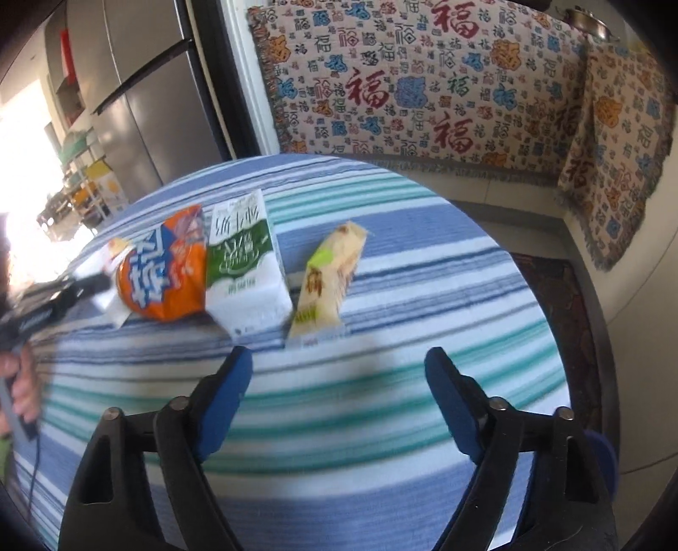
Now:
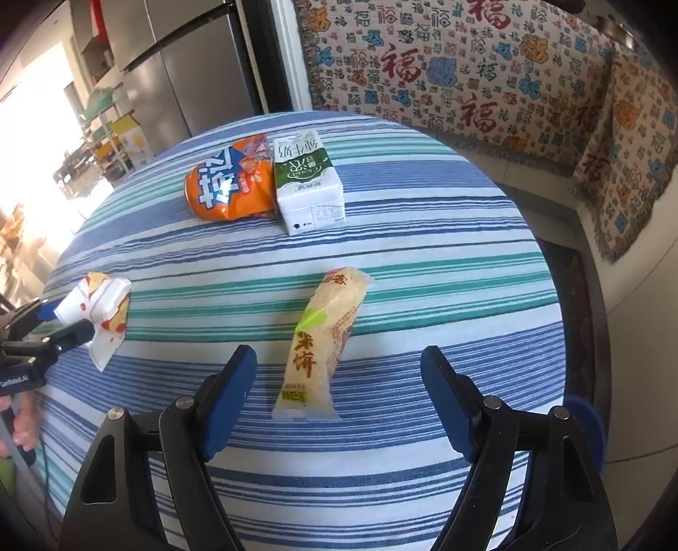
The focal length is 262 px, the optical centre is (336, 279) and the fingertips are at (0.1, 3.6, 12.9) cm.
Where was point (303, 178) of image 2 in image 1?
[236, 272]
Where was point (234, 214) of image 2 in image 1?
[170, 315]
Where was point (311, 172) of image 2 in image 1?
[246, 261]
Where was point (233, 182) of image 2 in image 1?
[164, 276]
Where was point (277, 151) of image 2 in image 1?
[214, 225]
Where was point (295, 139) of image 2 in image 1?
[237, 205]
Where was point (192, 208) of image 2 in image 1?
[128, 305]
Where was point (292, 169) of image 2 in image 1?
[226, 256]
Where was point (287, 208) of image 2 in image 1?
[220, 315]
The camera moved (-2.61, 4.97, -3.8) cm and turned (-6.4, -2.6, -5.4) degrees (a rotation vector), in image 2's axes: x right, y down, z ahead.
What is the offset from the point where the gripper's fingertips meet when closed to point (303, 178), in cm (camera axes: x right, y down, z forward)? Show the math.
In image 1: (236, 272)
Lens distortion: too large to triangulate
Estimated depth ≈ 18.5 cm
Right of the camera ≈ -2.5 cm
Down from the camera ≈ -7.6 cm
Offset = (right, down, depth) − fingertips = (-2.5, -7.6, 18.5) − (0.1, 3.6, 12.9) = (-2.6, -11.2, 5.6) cm
If I closed now, would that point be between the fingertips? no
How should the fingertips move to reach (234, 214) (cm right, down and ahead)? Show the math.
In image 1: (170, 315)
Lens distortion: too large to triangulate
Estimated depth ≈ 19.9 cm
Right of the camera ≈ -8.4 cm
Down from the camera ≈ -5.3 cm
Offset = (right, down, depth) − fingertips = (-8.4, -5.3, 19.9) − (0.1, 3.6, 12.9) = (-8.5, -8.9, 7.0) cm
If I closed now, would that point be between the fingertips? no
